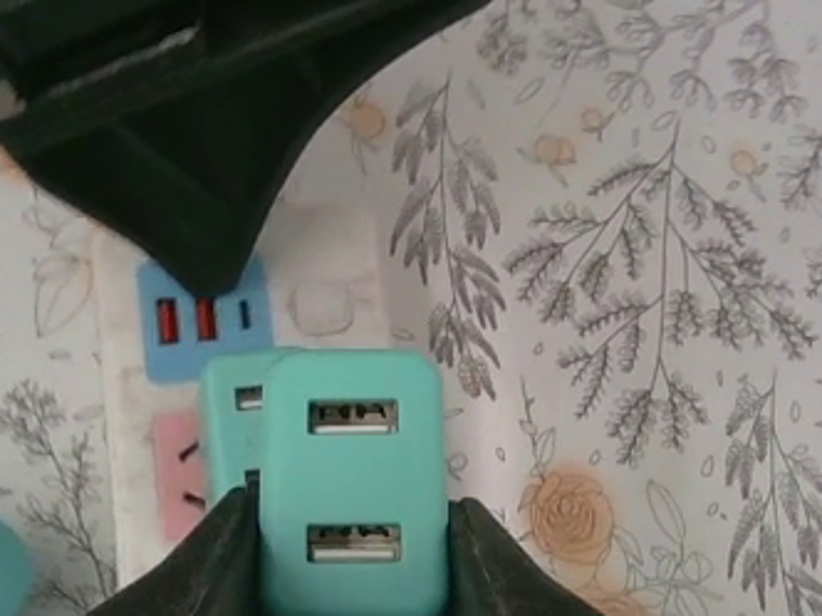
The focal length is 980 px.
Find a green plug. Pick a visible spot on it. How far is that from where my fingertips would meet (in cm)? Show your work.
Where the fingertips would meet: pixel (357, 517), depth: about 14.9 cm
Green plug: pixel (355, 508), depth: about 12.8 cm
Ahead = object depth - fingertip depth = 12.8 - 14.9 = -2.1 cm
Right of the fingertips: about 0.0 cm
Down from the fingertips: about -0.4 cm
Straight-line distance = sqrt(ahead^2 + right^2 + down^2) = sqrt((-2.1)^2 + 0.0^2 + (-0.4)^2) = 2.1 cm
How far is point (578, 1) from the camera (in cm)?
33.8
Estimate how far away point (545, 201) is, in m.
0.32
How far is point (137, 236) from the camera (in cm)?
22.6
